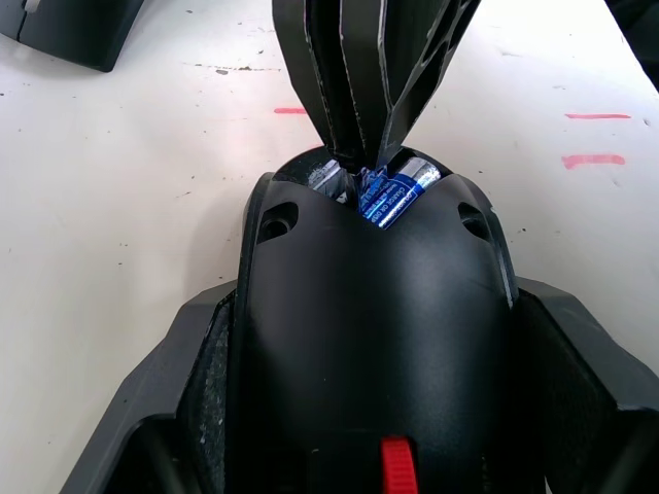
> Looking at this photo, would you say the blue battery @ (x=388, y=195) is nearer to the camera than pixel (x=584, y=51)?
Yep.
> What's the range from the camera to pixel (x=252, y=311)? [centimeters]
7.9 cm.
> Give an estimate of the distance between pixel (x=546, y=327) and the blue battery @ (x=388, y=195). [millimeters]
40 mm.
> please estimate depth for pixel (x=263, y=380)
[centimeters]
7.1 cm.
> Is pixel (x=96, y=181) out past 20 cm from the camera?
Nope.
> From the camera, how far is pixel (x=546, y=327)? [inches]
2.9 in.
